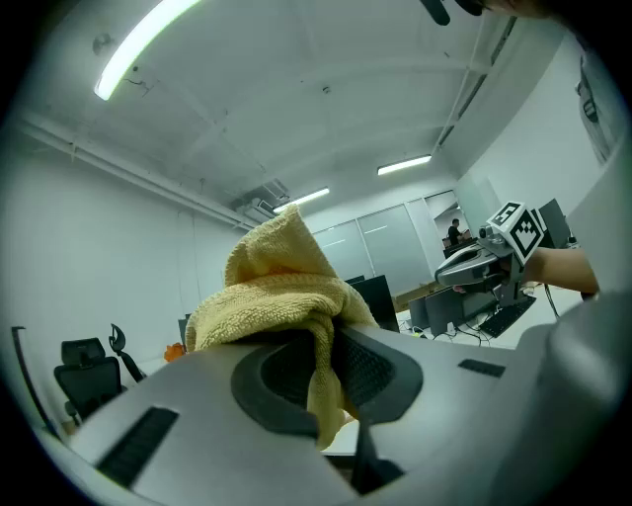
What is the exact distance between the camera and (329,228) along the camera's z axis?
3.363 metres

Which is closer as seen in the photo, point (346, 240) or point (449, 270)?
point (449, 270)

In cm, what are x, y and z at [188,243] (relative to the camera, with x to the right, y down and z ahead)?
(-203.9, -9.4, 191.2)

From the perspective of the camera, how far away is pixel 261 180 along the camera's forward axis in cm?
282.4

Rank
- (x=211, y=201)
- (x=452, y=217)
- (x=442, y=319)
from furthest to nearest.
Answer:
(x=452, y=217) > (x=211, y=201) > (x=442, y=319)

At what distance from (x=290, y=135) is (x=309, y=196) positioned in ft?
3.670

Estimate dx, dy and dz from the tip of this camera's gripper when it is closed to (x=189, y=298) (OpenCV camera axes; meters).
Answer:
(-1.849, 0.656, 1.576)

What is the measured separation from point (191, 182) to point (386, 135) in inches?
148.15

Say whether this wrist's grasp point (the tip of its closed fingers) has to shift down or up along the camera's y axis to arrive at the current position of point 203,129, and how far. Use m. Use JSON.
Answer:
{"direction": "up", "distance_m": 1.635}

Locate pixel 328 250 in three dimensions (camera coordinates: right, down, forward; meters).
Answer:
(0.240, 0.021, 3.301)

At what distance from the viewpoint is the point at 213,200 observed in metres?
2.611

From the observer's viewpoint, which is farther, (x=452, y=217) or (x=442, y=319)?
(x=452, y=217)

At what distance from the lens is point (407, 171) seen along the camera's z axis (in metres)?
3.070

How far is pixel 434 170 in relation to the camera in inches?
114.34

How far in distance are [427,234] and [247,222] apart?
388.1cm

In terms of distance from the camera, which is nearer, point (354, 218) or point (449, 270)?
point (449, 270)

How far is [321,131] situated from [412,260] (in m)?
3.049

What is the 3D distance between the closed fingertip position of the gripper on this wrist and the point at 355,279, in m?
1.145

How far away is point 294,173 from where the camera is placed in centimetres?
307.3

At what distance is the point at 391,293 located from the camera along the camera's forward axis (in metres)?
2.842

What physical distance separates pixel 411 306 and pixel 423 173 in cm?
366.8

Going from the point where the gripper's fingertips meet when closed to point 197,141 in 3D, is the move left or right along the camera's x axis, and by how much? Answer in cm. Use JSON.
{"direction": "left", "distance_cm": 162.0}

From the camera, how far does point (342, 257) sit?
3.204 m

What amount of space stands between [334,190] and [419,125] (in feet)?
7.747

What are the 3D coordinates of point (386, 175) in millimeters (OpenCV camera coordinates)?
(1658, -1786, 3180)

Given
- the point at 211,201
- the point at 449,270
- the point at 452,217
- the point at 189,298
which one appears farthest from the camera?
the point at 452,217

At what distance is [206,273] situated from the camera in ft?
6.974
